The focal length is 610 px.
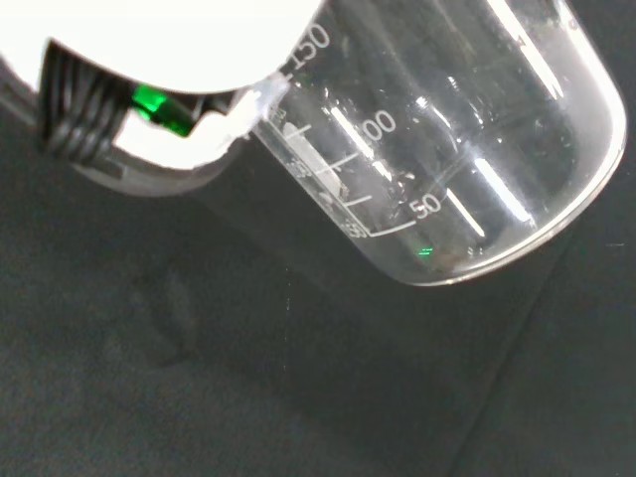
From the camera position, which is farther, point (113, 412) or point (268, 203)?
point (268, 203)

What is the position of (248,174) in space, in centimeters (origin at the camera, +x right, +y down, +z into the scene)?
(-3.5, -3.2, 29.6)

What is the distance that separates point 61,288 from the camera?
0.261 m

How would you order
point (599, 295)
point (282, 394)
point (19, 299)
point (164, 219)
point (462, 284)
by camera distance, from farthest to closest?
point (599, 295) → point (462, 284) → point (282, 394) → point (164, 219) → point (19, 299)

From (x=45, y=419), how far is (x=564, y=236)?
32.3cm

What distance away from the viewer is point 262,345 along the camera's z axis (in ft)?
1.009

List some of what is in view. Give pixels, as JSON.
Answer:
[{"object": "handheld beaker", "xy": [448, 149]}]

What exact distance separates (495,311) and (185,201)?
0.209 metres

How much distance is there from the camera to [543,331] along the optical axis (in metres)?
0.403

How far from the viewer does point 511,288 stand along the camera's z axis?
38.7 cm

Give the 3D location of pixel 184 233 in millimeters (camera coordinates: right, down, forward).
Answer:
(-64, -3, 284)

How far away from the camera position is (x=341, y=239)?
32.4cm

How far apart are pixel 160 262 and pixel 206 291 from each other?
0.026 m

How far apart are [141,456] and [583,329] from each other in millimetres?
301

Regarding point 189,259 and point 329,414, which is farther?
point 329,414

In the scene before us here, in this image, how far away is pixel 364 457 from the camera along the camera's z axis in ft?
1.127

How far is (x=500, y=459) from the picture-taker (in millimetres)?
395

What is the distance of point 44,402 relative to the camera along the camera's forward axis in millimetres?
261
